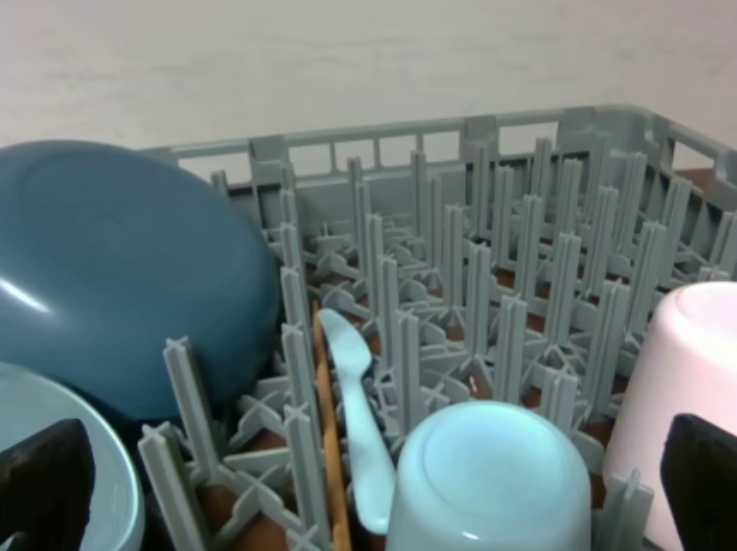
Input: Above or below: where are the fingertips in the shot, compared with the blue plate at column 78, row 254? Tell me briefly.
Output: In the shot, the fingertips are below the blue plate at column 78, row 254.
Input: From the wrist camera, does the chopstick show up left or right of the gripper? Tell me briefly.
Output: From what I can see, left.
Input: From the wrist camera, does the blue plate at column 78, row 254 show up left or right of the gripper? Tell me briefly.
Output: From what I can see, left.
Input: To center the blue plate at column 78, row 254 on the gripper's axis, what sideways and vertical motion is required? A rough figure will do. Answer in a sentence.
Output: You'd move 14 cm to the left and 4 cm down.
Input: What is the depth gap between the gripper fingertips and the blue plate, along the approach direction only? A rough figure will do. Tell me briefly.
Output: About 17 cm along the axis.
